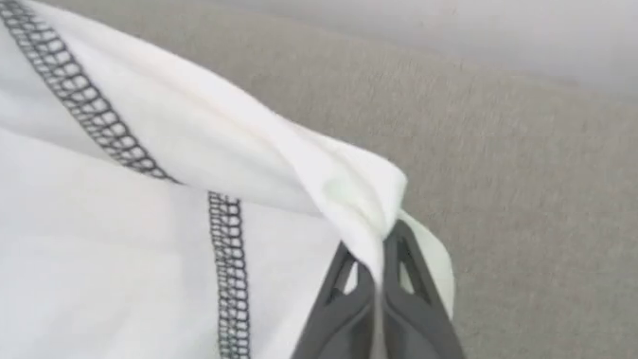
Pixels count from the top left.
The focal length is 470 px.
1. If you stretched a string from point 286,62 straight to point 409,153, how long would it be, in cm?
10.0 cm
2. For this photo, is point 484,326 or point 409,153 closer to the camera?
Point 484,326
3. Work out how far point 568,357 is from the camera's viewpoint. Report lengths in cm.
18.4 cm
